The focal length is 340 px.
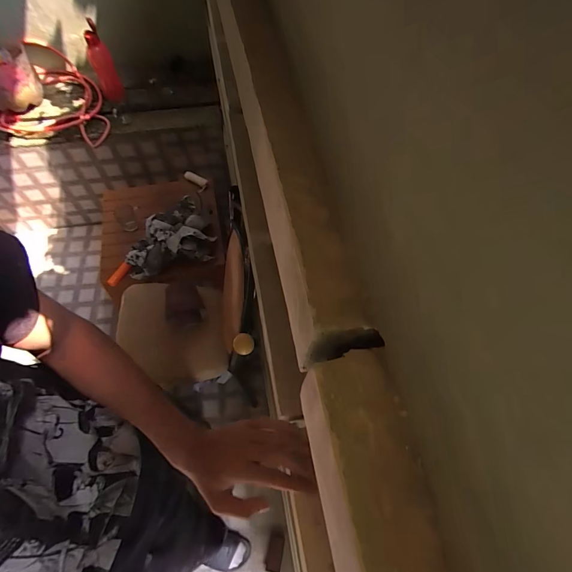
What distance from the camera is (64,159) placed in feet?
4.863

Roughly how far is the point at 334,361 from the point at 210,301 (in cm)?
103.1

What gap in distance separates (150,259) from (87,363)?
81.2cm

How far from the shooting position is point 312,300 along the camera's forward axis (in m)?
0.193

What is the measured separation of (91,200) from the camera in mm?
1649

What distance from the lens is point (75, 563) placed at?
0.338 metres

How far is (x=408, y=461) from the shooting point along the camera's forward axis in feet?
0.504

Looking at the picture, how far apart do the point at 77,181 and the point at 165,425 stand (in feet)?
5.003

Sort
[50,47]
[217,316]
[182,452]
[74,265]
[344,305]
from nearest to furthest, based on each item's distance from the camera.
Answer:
[344,305] → [182,452] → [217,316] → [50,47] → [74,265]

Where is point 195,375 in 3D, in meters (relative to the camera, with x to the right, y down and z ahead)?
(-0.284, 0.280, 1.085)

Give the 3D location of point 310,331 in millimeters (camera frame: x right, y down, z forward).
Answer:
(14, 26, 193)

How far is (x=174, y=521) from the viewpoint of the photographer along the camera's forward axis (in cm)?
54.0

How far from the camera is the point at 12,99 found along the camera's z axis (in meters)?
1.325

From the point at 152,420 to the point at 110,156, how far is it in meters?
1.397

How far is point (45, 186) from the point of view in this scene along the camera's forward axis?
5.042ft

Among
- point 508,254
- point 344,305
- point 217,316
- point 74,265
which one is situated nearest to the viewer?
point 344,305

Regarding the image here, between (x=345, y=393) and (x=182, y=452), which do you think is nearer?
(x=345, y=393)

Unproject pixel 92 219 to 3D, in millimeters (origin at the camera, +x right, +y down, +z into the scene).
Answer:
(-992, -343, 1769)

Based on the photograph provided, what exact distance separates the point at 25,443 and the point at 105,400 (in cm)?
11.0

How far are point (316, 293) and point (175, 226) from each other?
45.08 inches

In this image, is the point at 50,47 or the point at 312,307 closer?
the point at 312,307

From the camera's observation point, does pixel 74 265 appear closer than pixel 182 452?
No

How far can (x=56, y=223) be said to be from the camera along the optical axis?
5.682 feet
